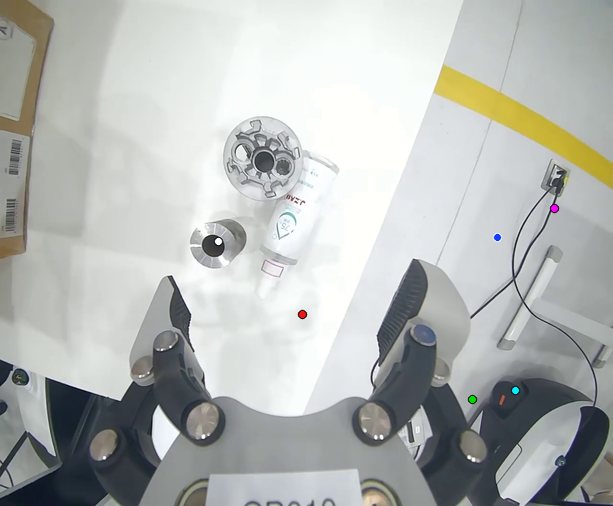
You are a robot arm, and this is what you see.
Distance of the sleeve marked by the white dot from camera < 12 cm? Nope.
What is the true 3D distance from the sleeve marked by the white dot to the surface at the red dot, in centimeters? 12.3
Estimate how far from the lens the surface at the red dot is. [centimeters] 25.8
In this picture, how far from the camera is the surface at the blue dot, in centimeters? 92.7
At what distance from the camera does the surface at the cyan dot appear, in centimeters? 98.7
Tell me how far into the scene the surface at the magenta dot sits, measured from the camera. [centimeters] 92.1
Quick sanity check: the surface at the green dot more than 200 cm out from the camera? Nope.
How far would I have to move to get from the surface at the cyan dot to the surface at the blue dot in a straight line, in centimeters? 70.7
